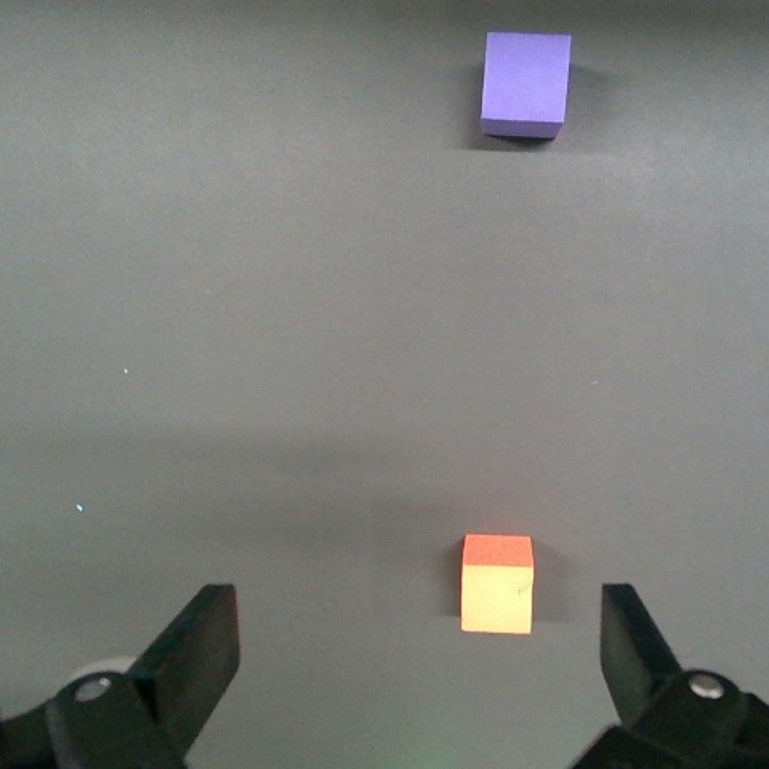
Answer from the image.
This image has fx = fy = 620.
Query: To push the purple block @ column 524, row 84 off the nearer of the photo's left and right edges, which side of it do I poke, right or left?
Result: left
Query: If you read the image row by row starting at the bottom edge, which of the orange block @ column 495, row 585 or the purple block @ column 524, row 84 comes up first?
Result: the orange block
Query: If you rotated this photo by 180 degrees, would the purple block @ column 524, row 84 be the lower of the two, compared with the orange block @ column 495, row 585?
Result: yes
